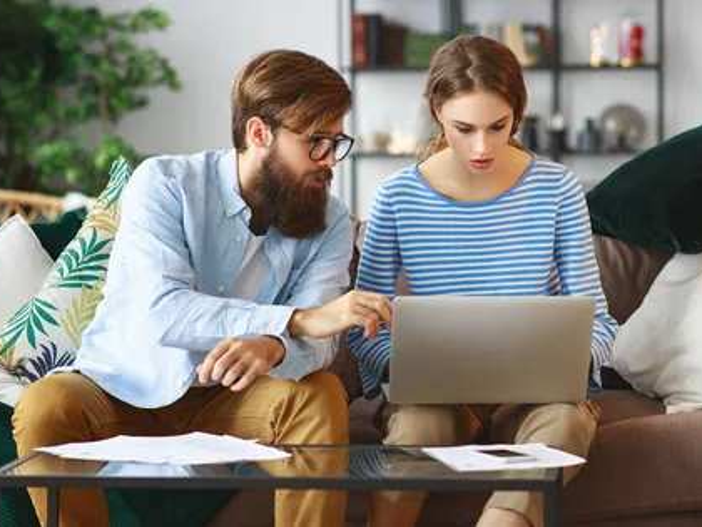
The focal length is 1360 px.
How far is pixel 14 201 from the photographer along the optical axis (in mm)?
5111

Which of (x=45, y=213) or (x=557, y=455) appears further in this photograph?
(x=45, y=213)

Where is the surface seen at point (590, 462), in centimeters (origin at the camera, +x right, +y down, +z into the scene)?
(45, 37, 253)

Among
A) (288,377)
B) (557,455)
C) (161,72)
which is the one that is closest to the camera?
(557,455)

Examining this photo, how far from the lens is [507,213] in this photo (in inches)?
103

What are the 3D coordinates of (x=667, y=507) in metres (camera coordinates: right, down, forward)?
(0.60, 0.46, 2.56)

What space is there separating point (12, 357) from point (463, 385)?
3.28 ft

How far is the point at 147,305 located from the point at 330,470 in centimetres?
66

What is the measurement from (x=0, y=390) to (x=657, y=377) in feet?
4.43

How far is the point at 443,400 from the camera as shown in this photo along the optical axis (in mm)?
2293

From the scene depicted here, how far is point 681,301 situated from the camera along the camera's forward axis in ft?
9.50

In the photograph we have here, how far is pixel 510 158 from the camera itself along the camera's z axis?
8.73ft

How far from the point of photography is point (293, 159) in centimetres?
243

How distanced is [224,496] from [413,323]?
59 centimetres

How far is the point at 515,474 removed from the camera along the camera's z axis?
182cm

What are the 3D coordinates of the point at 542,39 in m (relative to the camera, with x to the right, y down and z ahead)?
(0.92, -1.08, 6.55)

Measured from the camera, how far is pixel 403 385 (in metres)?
2.27

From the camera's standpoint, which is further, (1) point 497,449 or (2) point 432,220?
(2) point 432,220

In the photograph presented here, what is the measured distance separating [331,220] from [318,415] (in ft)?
1.45

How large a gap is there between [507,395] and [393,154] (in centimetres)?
434

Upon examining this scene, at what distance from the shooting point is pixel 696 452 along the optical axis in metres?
2.56

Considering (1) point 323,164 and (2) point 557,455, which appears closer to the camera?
(2) point 557,455

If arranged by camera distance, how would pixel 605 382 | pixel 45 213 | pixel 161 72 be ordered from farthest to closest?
pixel 161 72
pixel 45 213
pixel 605 382
